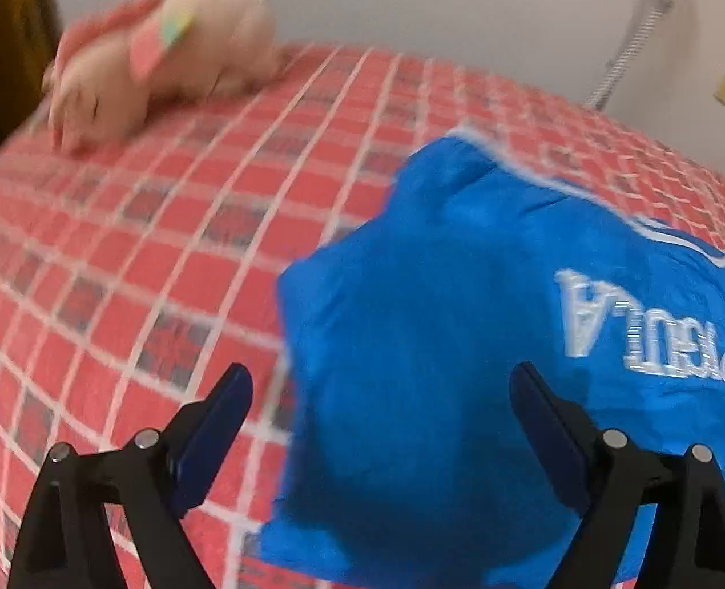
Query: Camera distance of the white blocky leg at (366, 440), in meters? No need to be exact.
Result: This photo doesn't show any white blocky leg.
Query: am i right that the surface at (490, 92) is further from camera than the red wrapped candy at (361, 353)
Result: I can't see the red wrapped candy here.
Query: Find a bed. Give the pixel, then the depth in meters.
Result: (112, 265), 0.22 meters
